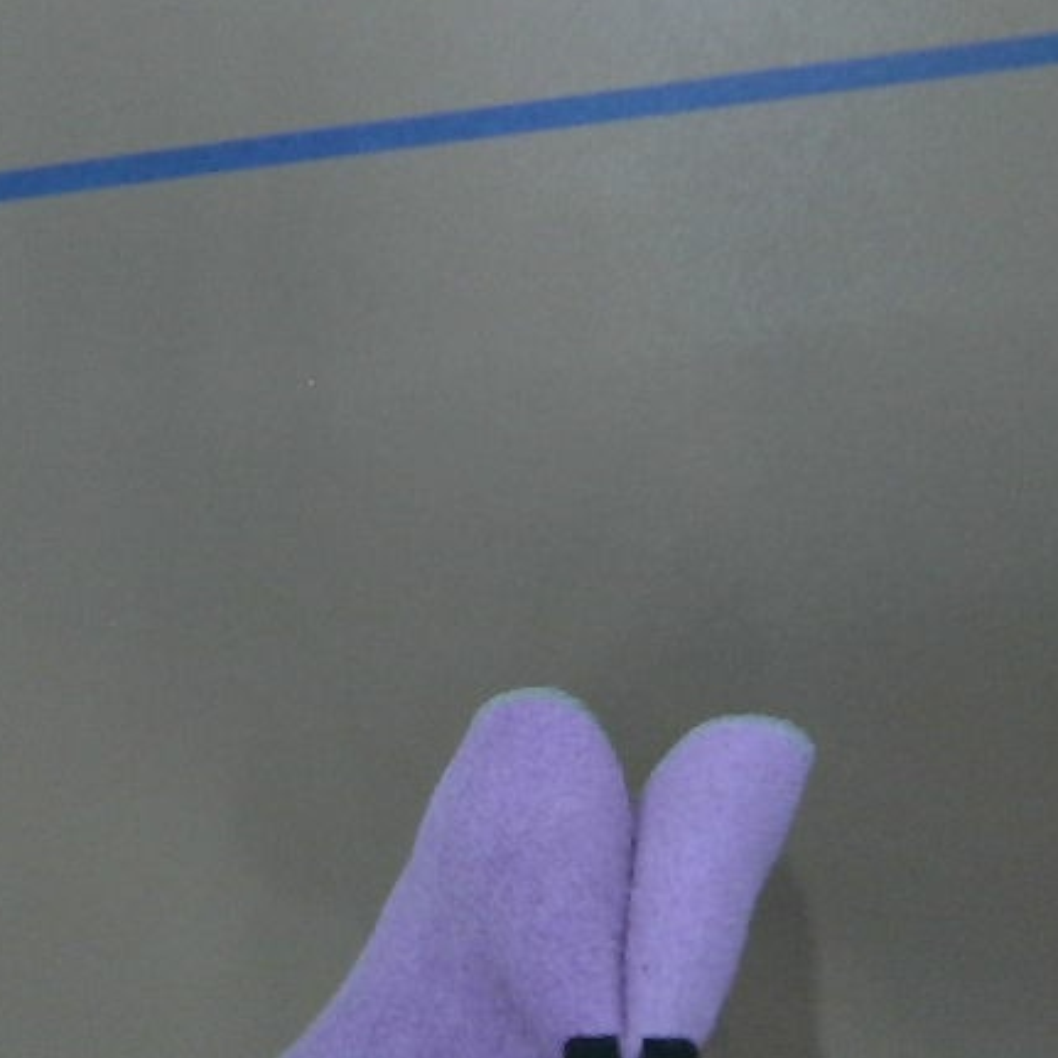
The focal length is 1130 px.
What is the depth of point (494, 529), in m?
0.331
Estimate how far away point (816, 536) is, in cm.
32.4
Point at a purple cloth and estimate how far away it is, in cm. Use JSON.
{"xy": [497, 956], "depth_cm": 19.4}
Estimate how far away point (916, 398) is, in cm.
32.9
